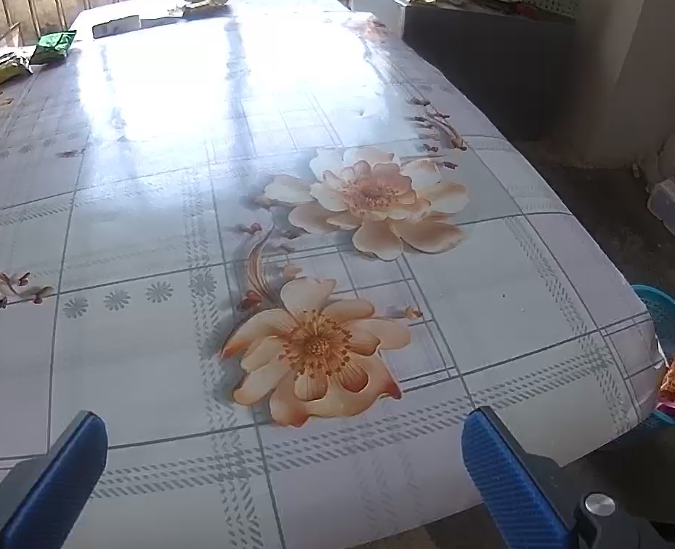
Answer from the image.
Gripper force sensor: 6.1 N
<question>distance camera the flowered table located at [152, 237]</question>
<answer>The z-distance from the camera to the flowered table located at [152, 237] is 25.0cm.</answer>
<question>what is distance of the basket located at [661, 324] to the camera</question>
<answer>Relative to the camera, the basket located at [661, 324] sits at a depth of 63.9cm.</answer>
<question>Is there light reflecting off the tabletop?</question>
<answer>Yes, there's a bright glare.</answer>
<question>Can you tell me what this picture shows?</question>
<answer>A table with a shiny white cover printed with peach-colored flowers and gray lines stretches away from two blue gripper fingers, with a few small packets at its far end.</answer>
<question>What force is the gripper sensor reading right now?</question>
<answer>6.1 N</answer>
